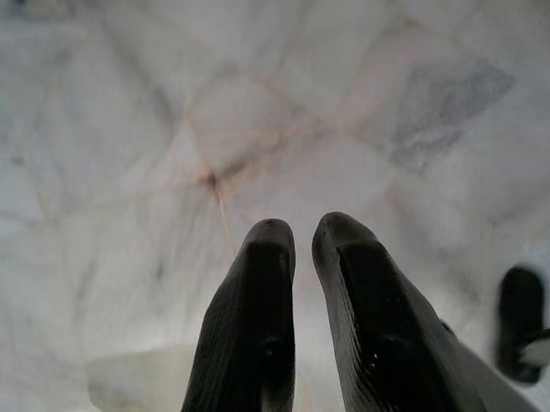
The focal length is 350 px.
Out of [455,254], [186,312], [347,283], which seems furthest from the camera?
[186,312]

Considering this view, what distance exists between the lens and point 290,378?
0.064m

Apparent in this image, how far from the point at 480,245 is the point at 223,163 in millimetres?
507

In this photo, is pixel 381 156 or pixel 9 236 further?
pixel 9 236

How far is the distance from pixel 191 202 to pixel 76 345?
40.5cm

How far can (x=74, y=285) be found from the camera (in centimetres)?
76.0

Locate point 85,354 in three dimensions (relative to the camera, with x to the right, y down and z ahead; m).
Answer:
(-0.413, 0.317, 0.741)

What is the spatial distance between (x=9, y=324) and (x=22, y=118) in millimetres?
487

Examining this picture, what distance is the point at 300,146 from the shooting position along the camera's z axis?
2.236 ft

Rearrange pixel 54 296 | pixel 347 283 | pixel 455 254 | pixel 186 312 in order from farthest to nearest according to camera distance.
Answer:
1. pixel 54 296
2. pixel 186 312
3. pixel 455 254
4. pixel 347 283

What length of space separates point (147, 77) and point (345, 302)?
2.833 ft

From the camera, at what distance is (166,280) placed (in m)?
0.707

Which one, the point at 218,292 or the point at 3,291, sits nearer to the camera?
the point at 218,292

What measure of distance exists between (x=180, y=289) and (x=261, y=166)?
29.5cm

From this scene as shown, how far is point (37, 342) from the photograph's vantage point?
775mm

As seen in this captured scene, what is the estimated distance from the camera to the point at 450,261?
630mm

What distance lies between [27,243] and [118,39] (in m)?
0.526

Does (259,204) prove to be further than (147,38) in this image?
No

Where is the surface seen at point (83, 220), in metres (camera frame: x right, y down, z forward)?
(-0.436, 0.032, 0.777)

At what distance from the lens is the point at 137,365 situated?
2.330 feet

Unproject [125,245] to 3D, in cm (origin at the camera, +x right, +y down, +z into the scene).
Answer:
(-32.4, 8.4, 73.5)

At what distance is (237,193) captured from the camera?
693 mm

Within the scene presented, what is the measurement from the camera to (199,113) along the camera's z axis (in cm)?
74.0
